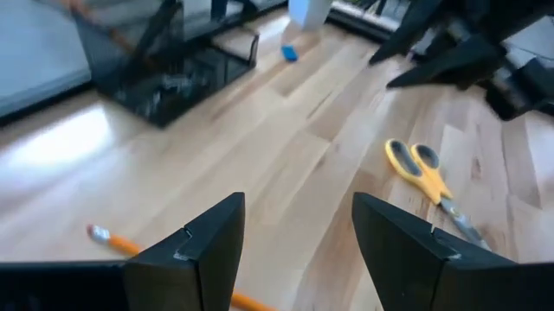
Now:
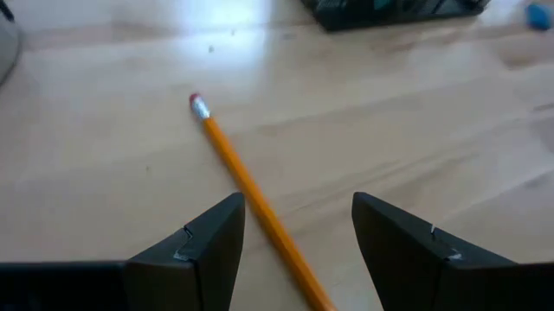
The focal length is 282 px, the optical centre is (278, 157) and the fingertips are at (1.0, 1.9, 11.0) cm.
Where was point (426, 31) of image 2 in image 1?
[228, 94]
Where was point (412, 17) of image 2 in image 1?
[214, 90]
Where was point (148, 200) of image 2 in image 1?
out of view
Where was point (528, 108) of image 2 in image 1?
[303, 118]
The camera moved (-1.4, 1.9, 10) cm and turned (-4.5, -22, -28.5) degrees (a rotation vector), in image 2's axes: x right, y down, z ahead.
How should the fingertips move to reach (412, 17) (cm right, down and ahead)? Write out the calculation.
Same point in image 1: (214, 90)
Lens distortion: small
Without the rotation = (214, 90) rotated by (4.5, 22, 28.5) degrees = (366, 70)
Parallax in y = 70 − 17 = 53 px
Pixels from centre = 70 − 157 = -87 px
Depth = (focal length × move down − pixels from centre × move ahead) / parallax = (282 × 1.9 − (-87) × 10) / 53 = (535.8 − (-870)) / 53 = 1405.8 / 53 = 26.5 cm
Right of the camera ≈ 12.8 cm
Down from the camera ≈ -13.3 cm
Offset = (right, down, depth) − fingertips = (12.8, -13.3, 26.5) − (1.0, 1.9, 11.0) = (11.8, -15.2, 15.5) cm
Would closing now pinch that exact spot? no
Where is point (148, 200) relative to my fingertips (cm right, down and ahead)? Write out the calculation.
Same point in image 1: out of view, so can't triangulate
Depth by eye ≈ 13.7 cm
Right of the camera = (x − centre x) × depth / focal length = (148 − 278) × 13.7 / 282 = -6.3 cm
Down from the camera = (y − centre y) × depth / focal length = (200 − 157) × 13.7 / 282 = 2.1 cm
Offset = (right, down, depth) − fingertips = (-6.3, 2.1, 13.7) − (1.0, 1.9, 11.0) = (-7.3, 0.2, 2.7) cm
Would closing now pinch that exact spot? no
